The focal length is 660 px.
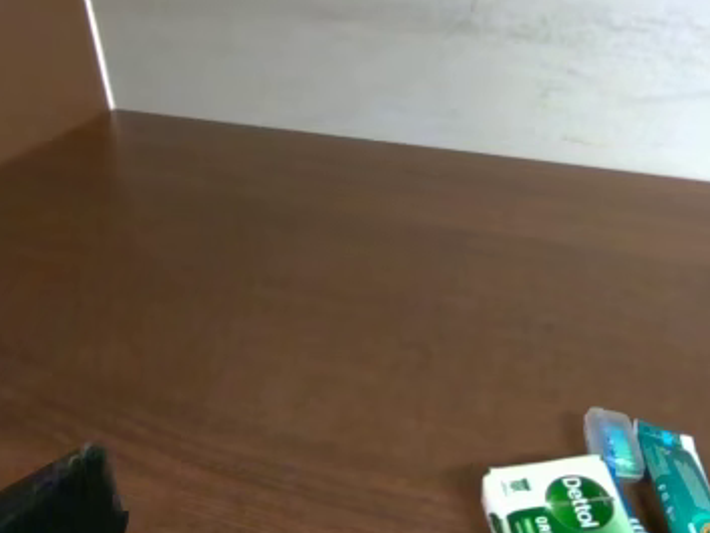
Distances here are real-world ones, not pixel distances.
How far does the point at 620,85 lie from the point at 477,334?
307mm

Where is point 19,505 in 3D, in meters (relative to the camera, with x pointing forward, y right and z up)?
(0.081, -0.038, -0.027)

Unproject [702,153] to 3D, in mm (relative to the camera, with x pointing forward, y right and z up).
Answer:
(557, 317, 103)

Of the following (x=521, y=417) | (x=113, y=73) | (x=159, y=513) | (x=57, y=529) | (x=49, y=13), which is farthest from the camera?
(x=113, y=73)

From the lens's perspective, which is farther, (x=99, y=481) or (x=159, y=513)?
(x=159, y=513)

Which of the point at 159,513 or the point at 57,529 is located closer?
the point at 57,529

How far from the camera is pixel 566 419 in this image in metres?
0.33

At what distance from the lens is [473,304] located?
0.43 m

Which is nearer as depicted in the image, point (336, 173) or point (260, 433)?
point (260, 433)

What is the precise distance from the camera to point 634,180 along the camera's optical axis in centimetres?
57.0

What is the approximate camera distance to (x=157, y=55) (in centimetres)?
75.2

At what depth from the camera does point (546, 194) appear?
556 mm

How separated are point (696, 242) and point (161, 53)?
23.23 inches

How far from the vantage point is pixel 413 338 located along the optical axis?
400 mm

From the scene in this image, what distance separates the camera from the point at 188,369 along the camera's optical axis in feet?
1.29

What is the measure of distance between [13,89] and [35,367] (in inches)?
15.42

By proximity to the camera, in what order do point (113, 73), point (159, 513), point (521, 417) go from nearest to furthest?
point (159, 513) < point (521, 417) < point (113, 73)

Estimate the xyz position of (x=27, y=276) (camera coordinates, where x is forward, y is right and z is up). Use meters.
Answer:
(0.493, -0.228, -0.007)

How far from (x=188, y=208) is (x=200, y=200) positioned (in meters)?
0.02

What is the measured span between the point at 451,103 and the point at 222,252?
0.28 metres

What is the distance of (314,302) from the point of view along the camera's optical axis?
0.44 meters

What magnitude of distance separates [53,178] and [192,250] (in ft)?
0.70

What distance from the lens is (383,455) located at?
12.77 inches
